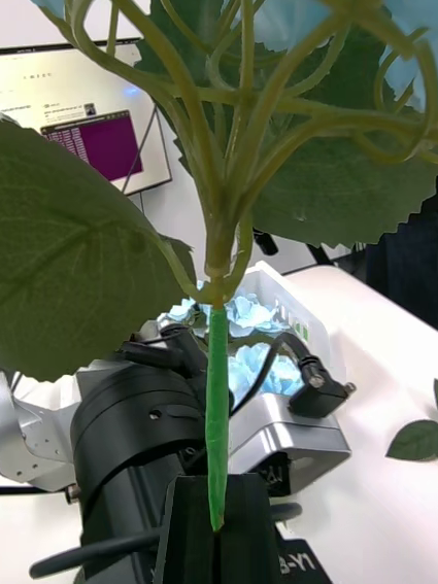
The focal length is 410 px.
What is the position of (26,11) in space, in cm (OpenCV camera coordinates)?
(-76.3, -111.2, 155.1)

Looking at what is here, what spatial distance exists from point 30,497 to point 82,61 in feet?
5.10

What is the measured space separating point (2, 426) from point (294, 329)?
1.514 ft

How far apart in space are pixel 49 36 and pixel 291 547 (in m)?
1.98

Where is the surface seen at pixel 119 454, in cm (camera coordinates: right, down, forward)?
(-4.9, 8.0, 19.8)

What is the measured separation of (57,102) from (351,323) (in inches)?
54.79

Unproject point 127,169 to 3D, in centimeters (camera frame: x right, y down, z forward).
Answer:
(-40.4, -54.1, 176.4)

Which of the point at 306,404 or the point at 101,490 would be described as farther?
the point at 101,490

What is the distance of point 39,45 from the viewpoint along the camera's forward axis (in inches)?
57.29

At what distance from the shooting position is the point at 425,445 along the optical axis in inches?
18.93

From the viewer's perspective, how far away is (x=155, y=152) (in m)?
1.84

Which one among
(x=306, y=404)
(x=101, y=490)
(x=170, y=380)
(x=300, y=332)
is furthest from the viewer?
(x=300, y=332)

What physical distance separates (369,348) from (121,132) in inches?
57.36

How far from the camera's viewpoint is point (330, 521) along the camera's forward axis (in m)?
0.43

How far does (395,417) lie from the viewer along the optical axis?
1.750ft

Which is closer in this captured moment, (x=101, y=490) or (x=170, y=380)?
(x=101, y=490)

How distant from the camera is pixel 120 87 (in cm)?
164.5

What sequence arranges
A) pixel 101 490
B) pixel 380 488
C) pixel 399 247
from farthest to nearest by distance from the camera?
pixel 399 247, pixel 380 488, pixel 101 490

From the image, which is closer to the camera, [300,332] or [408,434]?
[408,434]

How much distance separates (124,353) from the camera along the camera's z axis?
0.26 meters

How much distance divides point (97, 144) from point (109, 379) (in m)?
1.61

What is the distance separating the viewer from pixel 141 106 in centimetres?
173.0

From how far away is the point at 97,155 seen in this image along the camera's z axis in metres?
1.66
